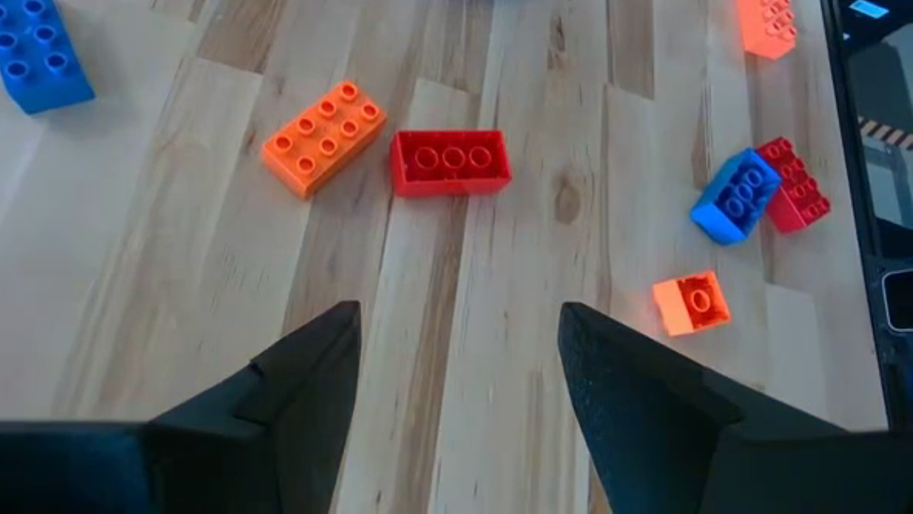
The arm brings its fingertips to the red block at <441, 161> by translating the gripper 0.0 in left, 0.1 in up and 7.1 in forward.
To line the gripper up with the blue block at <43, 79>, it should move 7.5 in left and 1.9 in up.
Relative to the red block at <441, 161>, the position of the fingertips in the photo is lower.
